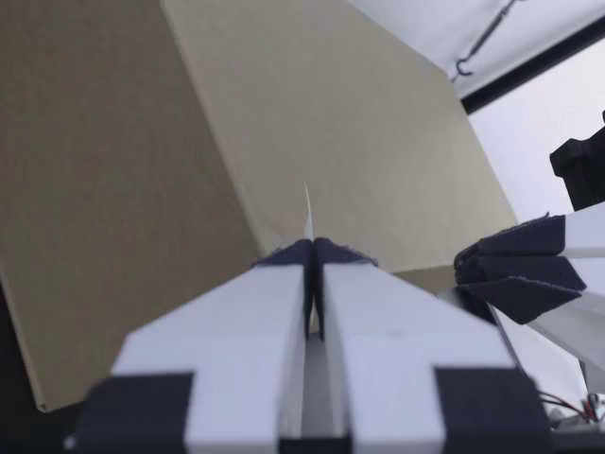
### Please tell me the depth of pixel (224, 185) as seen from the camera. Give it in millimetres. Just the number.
180

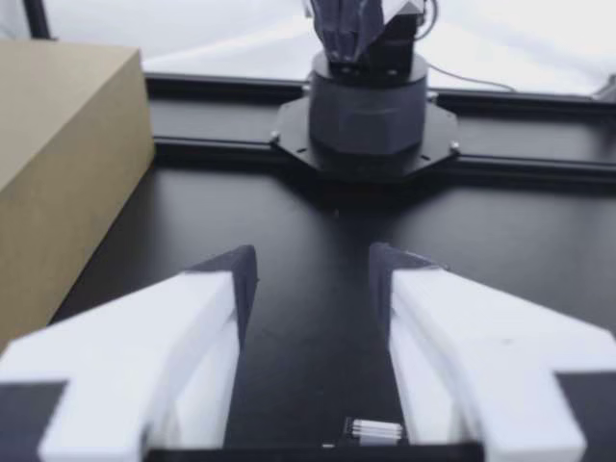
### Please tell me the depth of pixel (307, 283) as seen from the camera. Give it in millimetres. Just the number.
504

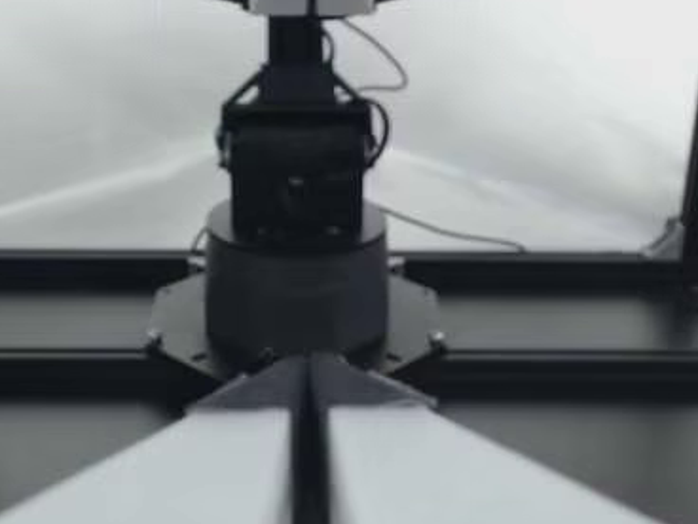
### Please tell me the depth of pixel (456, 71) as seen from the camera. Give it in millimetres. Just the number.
1025

